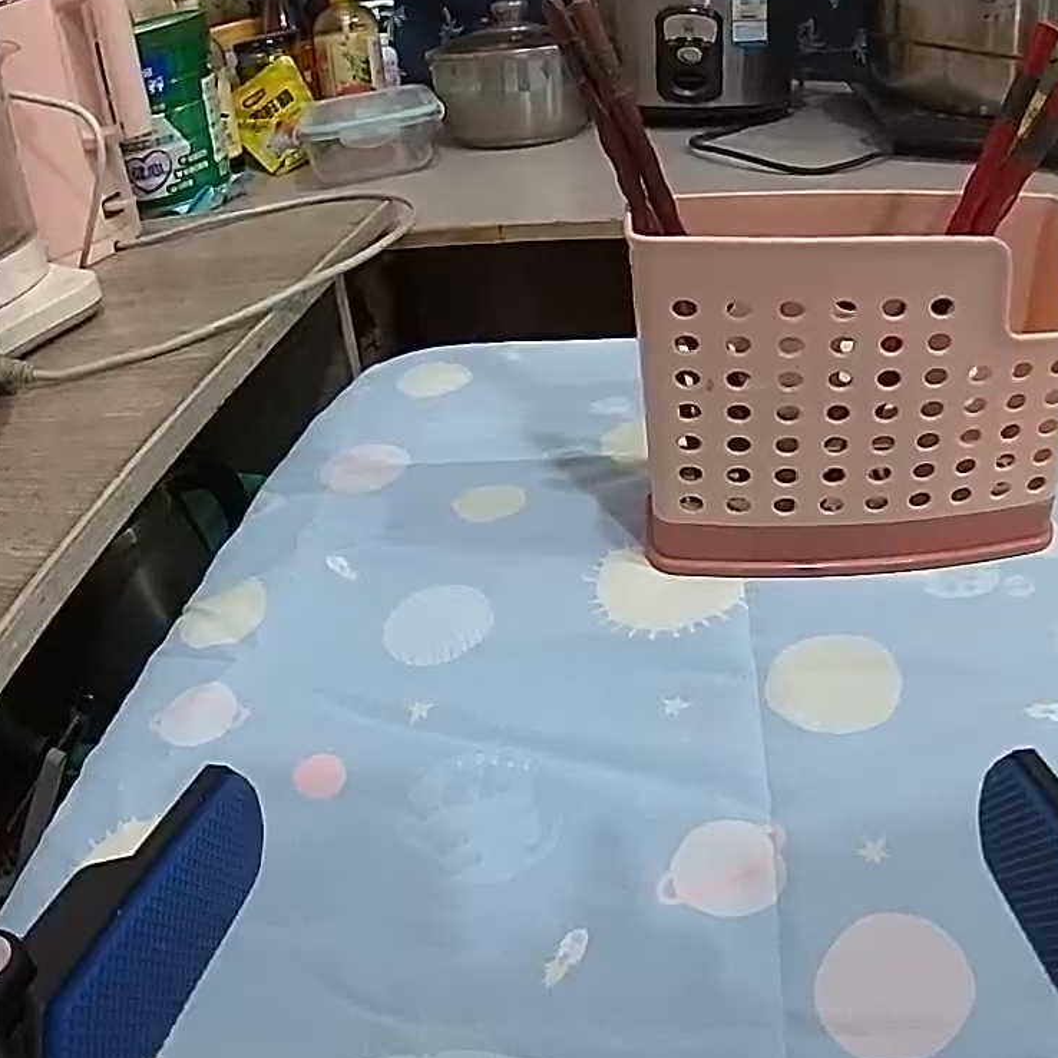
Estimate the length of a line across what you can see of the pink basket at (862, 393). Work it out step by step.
Physical size ≈ 16.1 cm
Edge pixels: (856, 192), (869, 570)
Apparent size = √((869 - 856)² + (570 - 192)²) = 378 px
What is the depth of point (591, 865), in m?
0.263
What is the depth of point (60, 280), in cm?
51.4
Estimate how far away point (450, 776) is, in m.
0.294
